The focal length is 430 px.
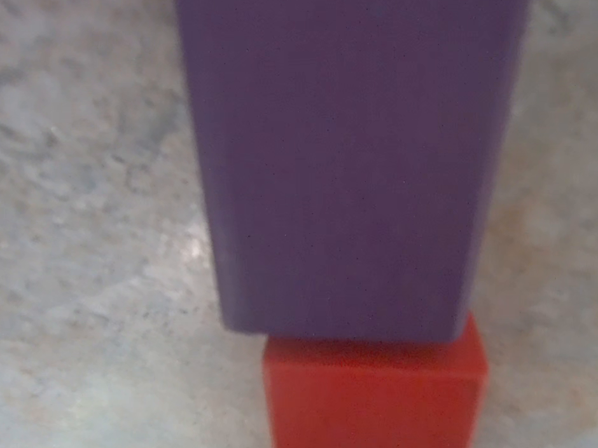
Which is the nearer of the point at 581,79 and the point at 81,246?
the point at 581,79

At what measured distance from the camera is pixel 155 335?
0.078 meters

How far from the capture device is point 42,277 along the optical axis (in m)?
0.075

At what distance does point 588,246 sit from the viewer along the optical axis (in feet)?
0.193

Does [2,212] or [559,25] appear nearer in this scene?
[559,25]

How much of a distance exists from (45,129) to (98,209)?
1.1 cm

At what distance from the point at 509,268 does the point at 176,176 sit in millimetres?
51

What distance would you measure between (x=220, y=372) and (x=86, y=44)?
5.2 centimetres

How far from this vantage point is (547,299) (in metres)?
0.064

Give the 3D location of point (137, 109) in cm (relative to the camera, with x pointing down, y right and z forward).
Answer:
(-1.3, -2.0, 6.1)

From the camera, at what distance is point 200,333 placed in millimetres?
76

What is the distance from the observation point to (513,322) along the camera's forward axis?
6.6 centimetres

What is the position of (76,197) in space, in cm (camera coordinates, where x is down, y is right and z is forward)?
(-0.3, -3.2, 6.8)

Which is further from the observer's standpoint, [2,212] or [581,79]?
[2,212]

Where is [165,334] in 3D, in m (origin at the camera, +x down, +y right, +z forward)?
(0.018, -0.023, 0.077)

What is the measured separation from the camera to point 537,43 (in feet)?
0.163

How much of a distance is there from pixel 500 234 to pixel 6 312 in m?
0.082

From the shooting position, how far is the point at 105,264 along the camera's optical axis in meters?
0.073

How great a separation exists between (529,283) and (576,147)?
21 mm

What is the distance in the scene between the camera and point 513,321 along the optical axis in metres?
0.066

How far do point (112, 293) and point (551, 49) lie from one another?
7.2 centimetres
